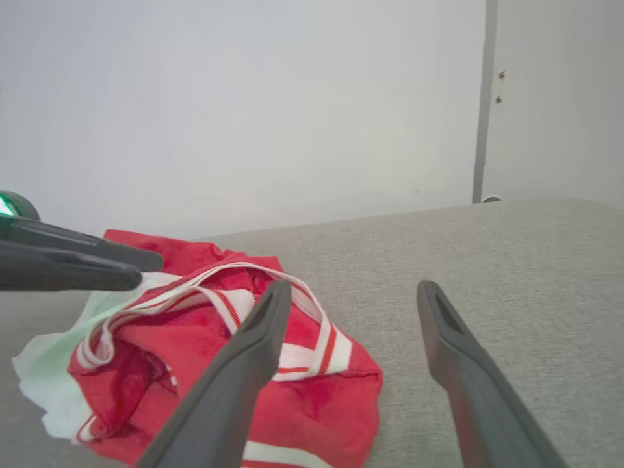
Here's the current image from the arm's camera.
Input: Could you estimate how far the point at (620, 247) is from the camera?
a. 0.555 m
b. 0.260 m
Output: b.
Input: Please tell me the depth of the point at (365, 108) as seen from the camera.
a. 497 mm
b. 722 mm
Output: a.
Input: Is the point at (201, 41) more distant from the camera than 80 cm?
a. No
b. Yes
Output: a.
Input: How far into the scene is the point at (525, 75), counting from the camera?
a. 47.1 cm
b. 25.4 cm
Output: a.
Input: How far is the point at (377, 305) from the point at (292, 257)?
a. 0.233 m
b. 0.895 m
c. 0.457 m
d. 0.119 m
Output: d.
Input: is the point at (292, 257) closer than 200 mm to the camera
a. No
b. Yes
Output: a.
